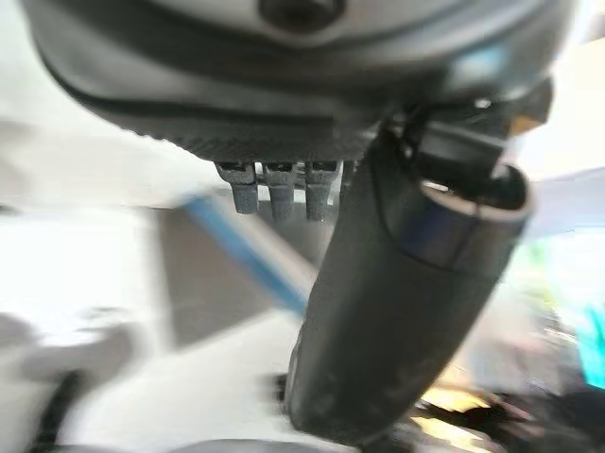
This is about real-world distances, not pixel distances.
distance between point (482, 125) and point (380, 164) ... 0.7in
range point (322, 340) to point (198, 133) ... 2.3in
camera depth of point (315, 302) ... 3.4in
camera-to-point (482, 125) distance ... 2.0in
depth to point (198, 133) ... 2.5in
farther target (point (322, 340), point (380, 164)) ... point (322, 340)
